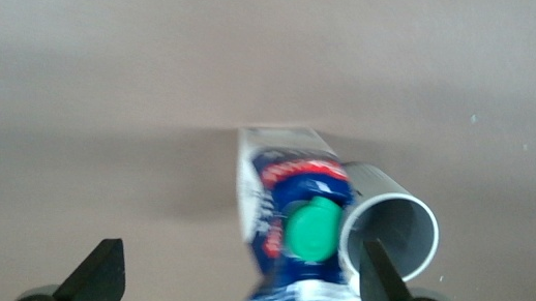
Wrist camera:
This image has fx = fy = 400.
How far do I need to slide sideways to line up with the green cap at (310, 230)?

right: 0.034 metres

